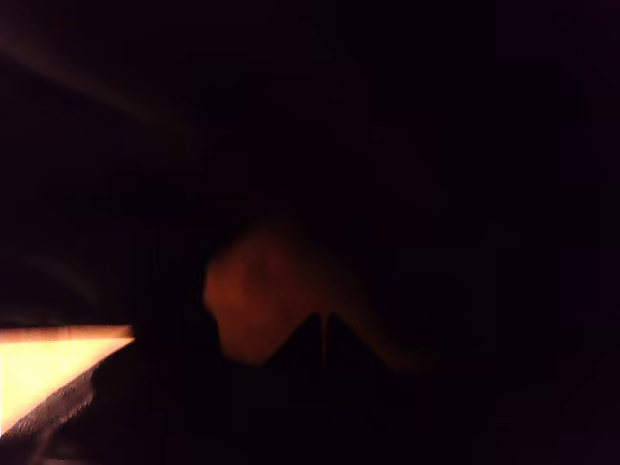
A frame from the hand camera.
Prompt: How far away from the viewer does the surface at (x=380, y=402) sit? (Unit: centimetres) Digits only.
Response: 8.2

